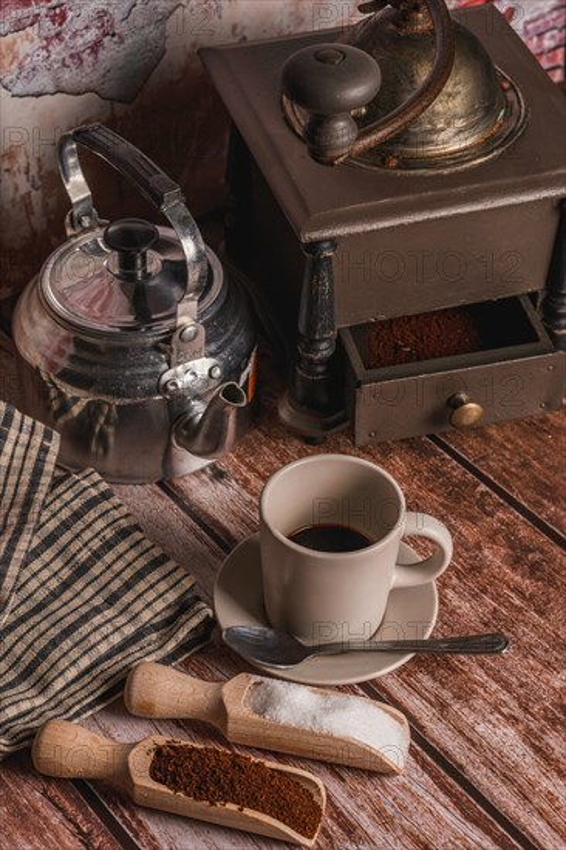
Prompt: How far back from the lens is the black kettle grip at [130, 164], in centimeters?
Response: Around 108.7 cm.

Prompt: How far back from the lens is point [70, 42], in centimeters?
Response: Around 120.9 cm.

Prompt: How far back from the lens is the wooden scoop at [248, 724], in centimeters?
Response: Around 100.9 cm.

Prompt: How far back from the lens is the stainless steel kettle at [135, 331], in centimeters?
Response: Around 109.9 cm.

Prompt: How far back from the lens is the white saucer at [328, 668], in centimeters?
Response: Around 104.0 cm.

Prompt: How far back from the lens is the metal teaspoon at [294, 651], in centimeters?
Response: Around 104.2 cm.

